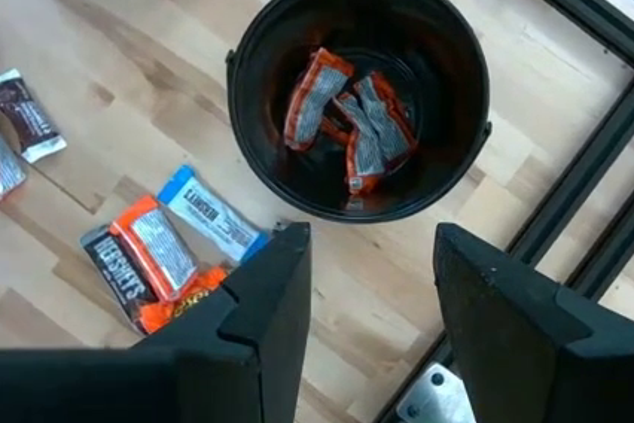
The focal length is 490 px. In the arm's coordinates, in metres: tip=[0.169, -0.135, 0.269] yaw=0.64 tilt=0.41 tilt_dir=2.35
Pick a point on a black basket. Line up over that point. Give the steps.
Black basket: pixel (246, 82)
Where the gripper would land: (377, 215)
Gap right in the picture ≈ -0.078 m
Gap up in the picture ≈ 0.078 m
Picture right, in the arm's axes = (cos(yaw), sin(yaw)) = (cos(0.64), sin(0.64)) = (0.802, 0.597)
Picture up, in the arm's axes = (-sin(yaw), cos(yaw)) = (-0.597, 0.802)
Move = gap right · picture right + gap up · picture up = -0.078 · (0.802, 0.597) + 0.078 · (-0.597, 0.802) = (-0.109, 0.016) m
New position = tip + move = (0.169, -0.135) + (-0.109, 0.016) = (0.060, -0.119) m
Distance to move = √((-0.109)² + 0.016²) = 0.110 m
Lined up already (within 0.02 m)? 0.110 ≥ 0.02, so no
